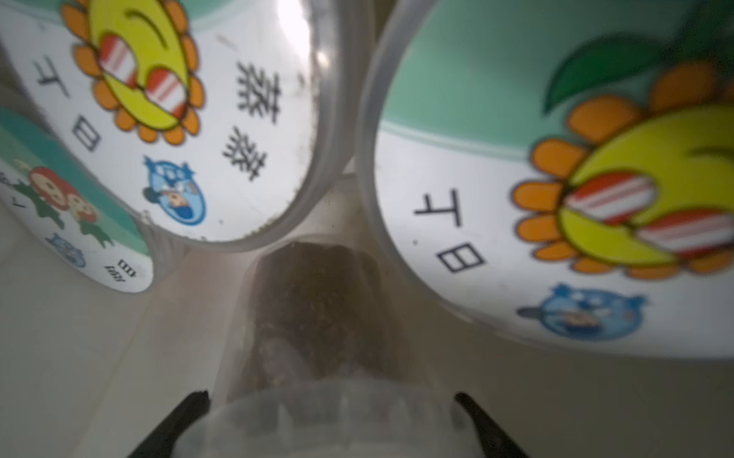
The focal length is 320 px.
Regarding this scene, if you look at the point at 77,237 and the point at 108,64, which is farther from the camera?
the point at 77,237

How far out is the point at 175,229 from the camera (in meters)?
0.073

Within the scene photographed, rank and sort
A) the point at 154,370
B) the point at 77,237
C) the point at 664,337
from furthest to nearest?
the point at 154,370
the point at 77,237
the point at 664,337

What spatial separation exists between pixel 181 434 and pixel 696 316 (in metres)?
0.102

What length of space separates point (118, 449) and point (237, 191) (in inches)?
4.95

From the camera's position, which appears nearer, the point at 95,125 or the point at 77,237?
the point at 95,125

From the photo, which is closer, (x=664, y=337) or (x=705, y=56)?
(x=705, y=56)

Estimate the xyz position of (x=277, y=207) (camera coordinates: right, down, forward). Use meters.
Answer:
(-0.018, -0.004, 0.062)

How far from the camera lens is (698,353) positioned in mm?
62

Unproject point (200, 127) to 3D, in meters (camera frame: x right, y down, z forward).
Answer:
(-0.032, -0.018, 0.057)

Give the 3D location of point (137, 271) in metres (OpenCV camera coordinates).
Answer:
(-0.084, 0.014, 0.108)

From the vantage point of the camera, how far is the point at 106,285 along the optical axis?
0.121 meters

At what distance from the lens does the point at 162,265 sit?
106mm

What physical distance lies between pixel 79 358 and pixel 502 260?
0.542ft

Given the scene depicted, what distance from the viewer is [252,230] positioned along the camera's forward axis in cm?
6.7

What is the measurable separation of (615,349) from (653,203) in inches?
1.23

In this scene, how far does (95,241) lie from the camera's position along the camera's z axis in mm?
104

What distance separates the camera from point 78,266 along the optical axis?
0.119m

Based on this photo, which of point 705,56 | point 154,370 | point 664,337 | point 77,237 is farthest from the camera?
point 154,370

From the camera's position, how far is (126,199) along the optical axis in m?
0.074

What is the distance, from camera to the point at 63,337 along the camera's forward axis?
11.9 centimetres

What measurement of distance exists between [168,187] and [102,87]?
22 millimetres

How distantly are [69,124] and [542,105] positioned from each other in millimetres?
95
